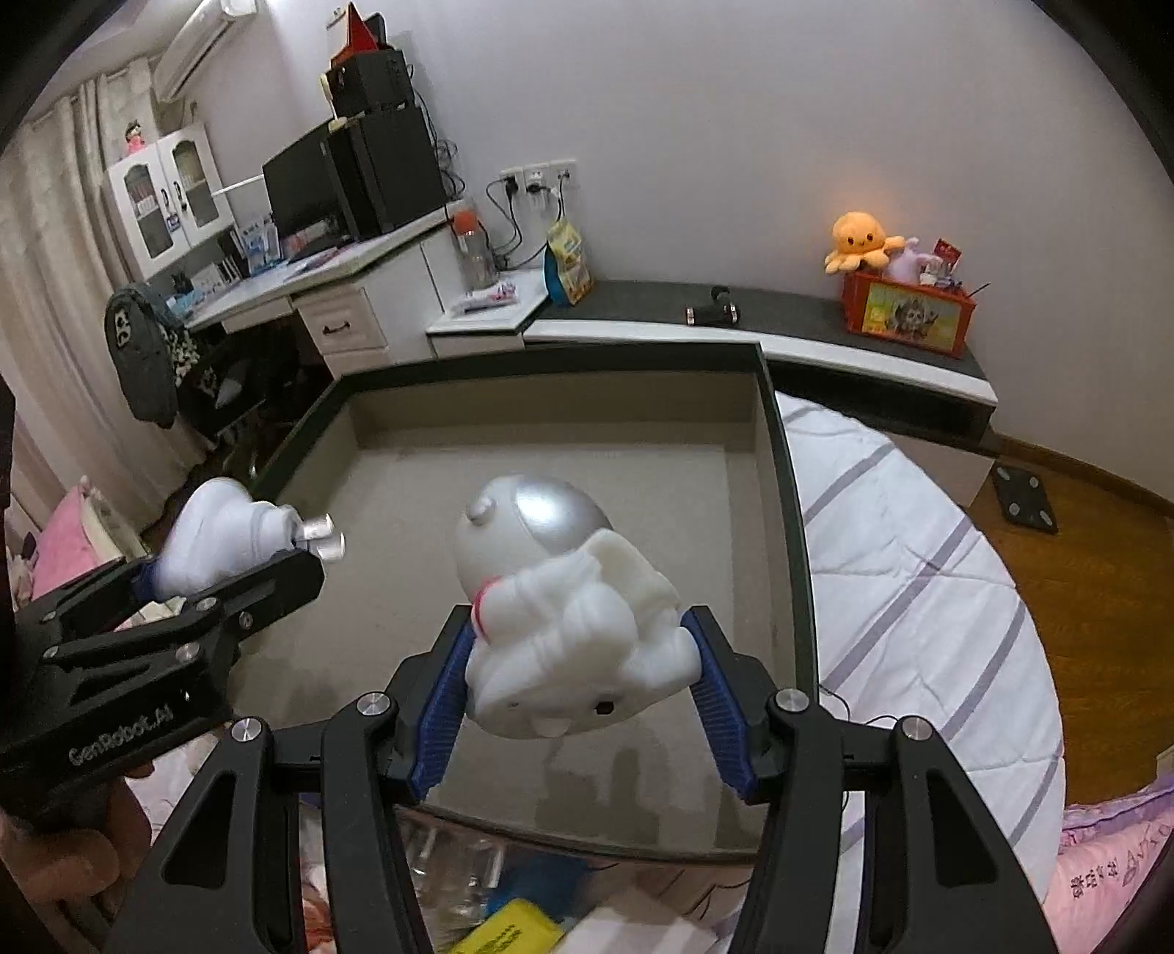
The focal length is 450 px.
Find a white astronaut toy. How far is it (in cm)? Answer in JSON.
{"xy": [585, 641], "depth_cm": 7.9}
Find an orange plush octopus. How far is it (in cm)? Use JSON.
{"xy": [862, 243], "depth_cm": 74.3}
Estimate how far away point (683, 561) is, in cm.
20.4
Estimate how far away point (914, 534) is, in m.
0.184
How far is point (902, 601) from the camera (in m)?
0.165
